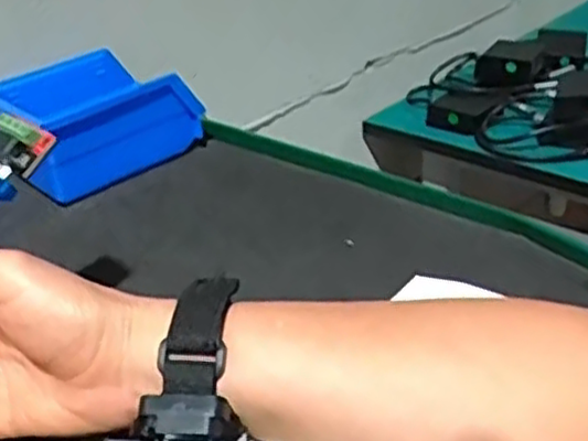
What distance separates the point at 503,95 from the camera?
996 millimetres

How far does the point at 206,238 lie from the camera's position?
1.658 ft

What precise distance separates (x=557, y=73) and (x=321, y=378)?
895mm

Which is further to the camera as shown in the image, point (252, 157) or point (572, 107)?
point (572, 107)

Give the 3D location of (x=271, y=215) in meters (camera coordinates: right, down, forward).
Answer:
(-0.015, -0.003, 0.519)

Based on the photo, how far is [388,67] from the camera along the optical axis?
1.060 m

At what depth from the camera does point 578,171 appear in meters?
0.800

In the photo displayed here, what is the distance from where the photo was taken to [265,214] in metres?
0.521

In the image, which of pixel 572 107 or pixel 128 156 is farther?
pixel 572 107

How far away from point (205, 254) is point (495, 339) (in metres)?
0.232

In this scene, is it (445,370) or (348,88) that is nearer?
(445,370)

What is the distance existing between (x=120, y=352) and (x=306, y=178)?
26.9 centimetres

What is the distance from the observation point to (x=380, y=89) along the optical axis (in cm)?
104.6

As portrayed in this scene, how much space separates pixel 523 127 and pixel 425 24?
0.256m

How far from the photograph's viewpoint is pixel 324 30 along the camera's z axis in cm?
92.0

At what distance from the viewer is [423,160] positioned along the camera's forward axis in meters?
0.980

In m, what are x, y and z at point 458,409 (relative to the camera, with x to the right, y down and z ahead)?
(0.061, 0.070, 0.289)

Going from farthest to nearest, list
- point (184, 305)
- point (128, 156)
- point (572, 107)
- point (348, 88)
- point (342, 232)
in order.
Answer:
point (348, 88)
point (572, 107)
point (128, 156)
point (342, 232)
point (184, 305)

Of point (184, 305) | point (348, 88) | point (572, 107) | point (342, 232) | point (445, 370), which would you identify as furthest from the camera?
point (348, 88)

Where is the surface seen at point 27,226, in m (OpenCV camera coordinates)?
(-0.187, 0.004, 0.542)

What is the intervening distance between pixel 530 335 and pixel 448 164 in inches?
25.82

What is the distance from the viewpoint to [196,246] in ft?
1.639

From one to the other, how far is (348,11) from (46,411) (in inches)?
28.62
